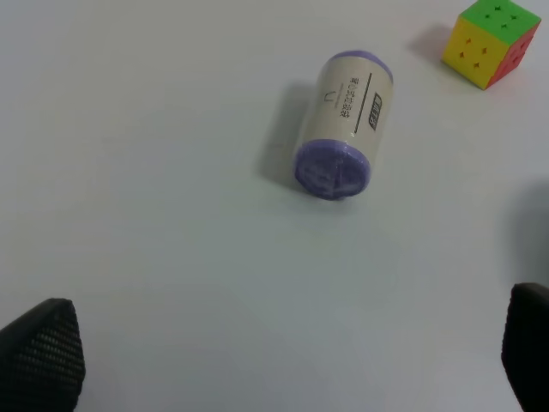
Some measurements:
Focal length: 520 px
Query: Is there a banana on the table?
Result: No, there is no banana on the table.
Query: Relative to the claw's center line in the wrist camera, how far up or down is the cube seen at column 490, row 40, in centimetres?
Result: Up: 2.1 cm
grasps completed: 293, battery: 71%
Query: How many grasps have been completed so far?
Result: So far, 293 grasps have been completed.
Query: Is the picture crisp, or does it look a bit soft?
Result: The picture looks a bit soft, with the small print not very crisp.
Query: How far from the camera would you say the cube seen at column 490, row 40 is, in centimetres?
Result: About 47.0 cm
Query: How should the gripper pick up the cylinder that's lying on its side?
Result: Gently, around its middle.
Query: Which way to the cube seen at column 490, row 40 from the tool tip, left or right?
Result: Right
